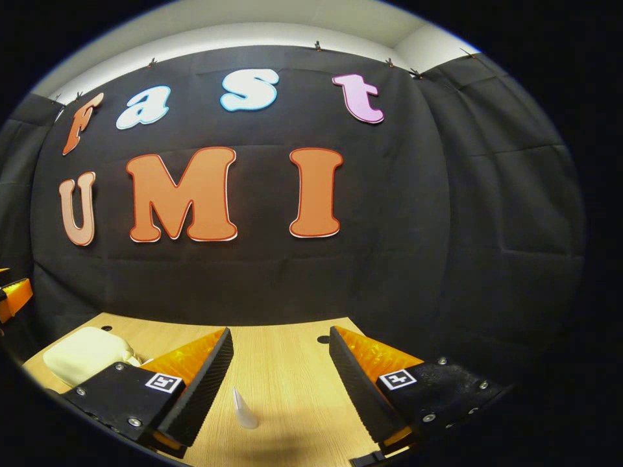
need distance the light wooden bench located at (281, 369) to the point at (440, 240)
Use meters.
roughly 0.677 m
Check: the light wooden bench located at (281, 369) nearer than 0.8 m to camera? Reply YES or NO.
YES
Measure the straight-line distance from the point at (297, 91) to the point at (187, 313). Use meters.
roughly 0.976 m
Give the depth of the point at (106, 314) relative to the camera. Use meters.
roughly 0.510 m
Which one is farther, camera-wise: the point at (440, 240) or the point at (243, 107)?
the point at (440, 240)
